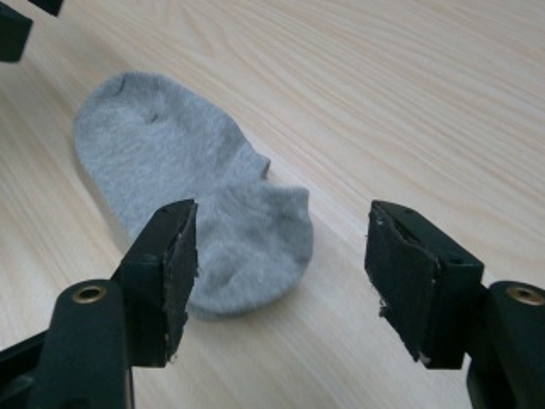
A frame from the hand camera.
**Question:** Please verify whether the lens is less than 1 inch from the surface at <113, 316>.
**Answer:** No.

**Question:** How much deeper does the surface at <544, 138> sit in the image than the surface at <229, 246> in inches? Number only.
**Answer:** 2.7

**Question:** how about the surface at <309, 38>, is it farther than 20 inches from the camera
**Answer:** No.

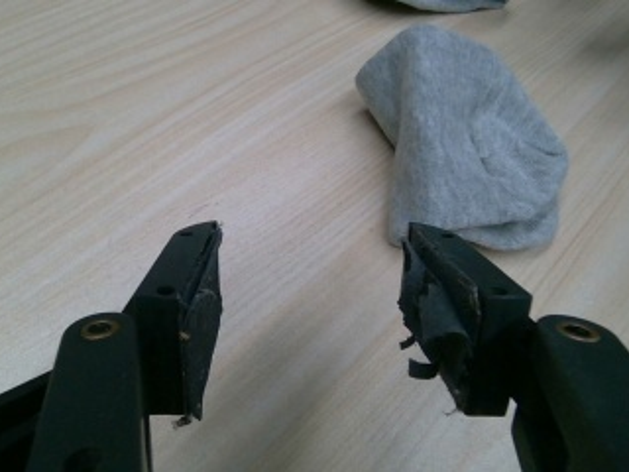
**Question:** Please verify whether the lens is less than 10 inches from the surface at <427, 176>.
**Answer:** Yes.

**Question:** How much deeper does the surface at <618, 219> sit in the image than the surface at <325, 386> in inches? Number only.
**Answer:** 2.1

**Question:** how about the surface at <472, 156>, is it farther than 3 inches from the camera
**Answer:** Yes.

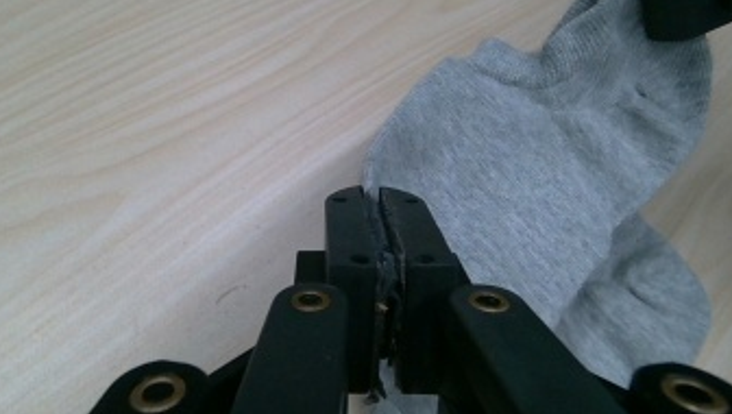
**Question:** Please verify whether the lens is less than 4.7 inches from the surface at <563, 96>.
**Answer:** No.

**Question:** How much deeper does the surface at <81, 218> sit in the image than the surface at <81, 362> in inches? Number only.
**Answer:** 1.0

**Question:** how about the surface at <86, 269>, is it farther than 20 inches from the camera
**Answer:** No.

